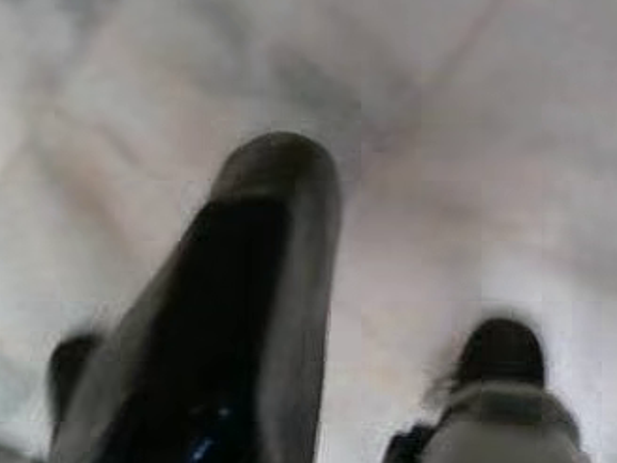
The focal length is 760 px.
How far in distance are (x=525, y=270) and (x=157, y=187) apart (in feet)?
1.080

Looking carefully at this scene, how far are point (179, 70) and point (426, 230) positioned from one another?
26.5cm

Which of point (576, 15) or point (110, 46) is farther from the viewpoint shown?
point (110, 46)

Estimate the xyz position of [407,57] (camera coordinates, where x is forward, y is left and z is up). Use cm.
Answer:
(64.6, -8.5, 15.0)

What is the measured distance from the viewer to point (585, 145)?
60.7cm

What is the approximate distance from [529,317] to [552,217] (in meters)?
0.084

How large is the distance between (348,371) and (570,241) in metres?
0.213

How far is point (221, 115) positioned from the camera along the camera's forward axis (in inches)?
27.07

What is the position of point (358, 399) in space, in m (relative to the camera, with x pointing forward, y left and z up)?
(0.652, -0.043, -0.138)

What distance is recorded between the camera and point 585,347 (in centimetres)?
60.5

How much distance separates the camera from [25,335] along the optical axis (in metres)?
0.728

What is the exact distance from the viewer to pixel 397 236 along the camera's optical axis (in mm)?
646

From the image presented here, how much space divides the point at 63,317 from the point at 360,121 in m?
0.312

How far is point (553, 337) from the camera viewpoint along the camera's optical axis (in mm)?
612

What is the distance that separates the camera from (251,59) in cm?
68.2

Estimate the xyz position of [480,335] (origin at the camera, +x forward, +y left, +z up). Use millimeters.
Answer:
(599, -136, -82)

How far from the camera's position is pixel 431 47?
0.641 m

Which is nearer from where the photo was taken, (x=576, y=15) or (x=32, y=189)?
(x=576, y=15)

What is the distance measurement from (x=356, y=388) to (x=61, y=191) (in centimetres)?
31.7

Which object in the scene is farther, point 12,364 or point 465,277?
point 12,364

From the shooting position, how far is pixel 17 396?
72.8 centimetres
